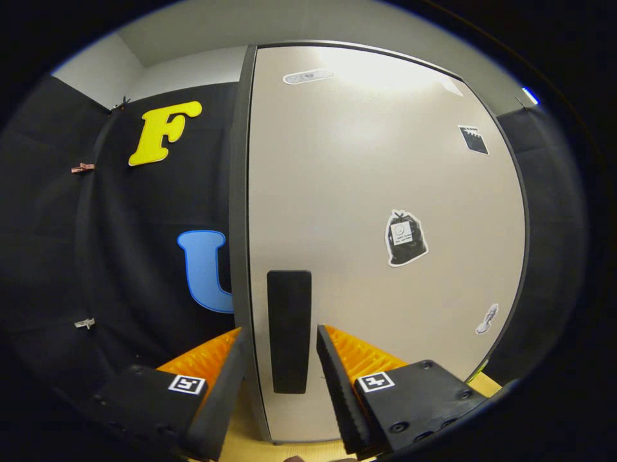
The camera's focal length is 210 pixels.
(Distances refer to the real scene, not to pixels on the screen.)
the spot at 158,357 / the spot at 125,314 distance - 25.6 cm
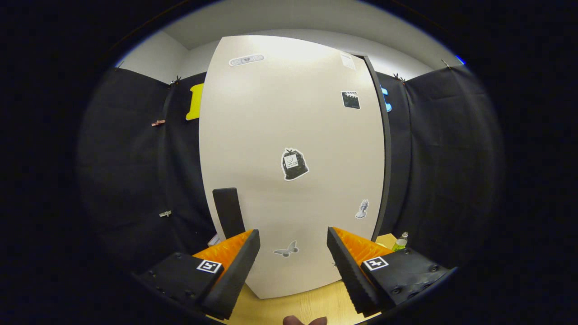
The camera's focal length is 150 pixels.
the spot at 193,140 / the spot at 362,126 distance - 86.1 cm
